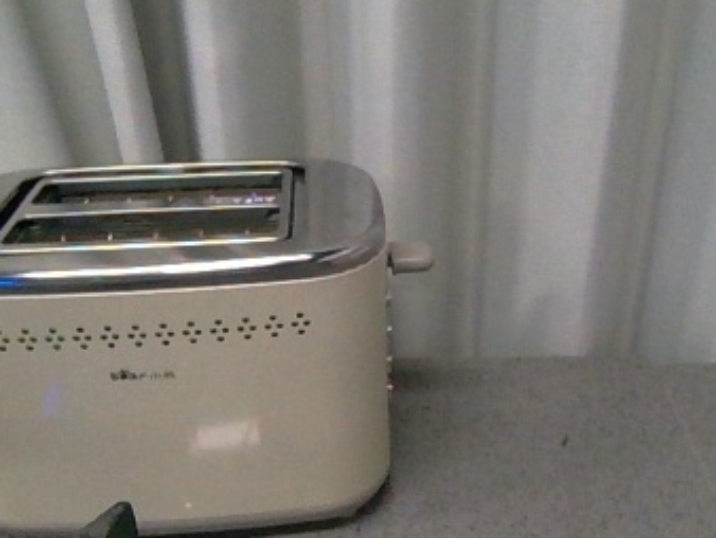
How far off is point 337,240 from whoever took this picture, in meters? 0.425 m
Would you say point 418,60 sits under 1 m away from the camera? yes
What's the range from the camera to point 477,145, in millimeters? 639 mm
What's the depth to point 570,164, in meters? 0.603 m
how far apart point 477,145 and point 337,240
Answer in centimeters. 24.9 cm
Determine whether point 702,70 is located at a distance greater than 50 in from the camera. no
